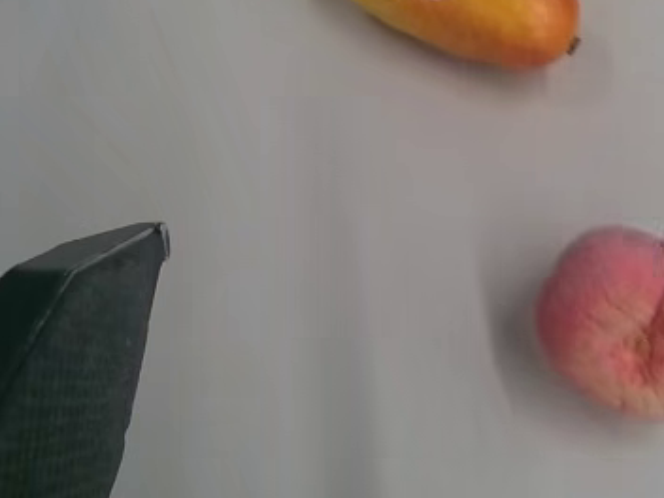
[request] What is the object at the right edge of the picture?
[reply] It looks like a pinkish-red peach, partly cut off by the edge.
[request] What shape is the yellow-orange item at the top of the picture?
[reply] Long and rounded
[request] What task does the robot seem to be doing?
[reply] Perhaps picking up fruit
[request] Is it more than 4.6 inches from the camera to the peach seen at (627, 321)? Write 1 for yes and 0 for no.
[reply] 1
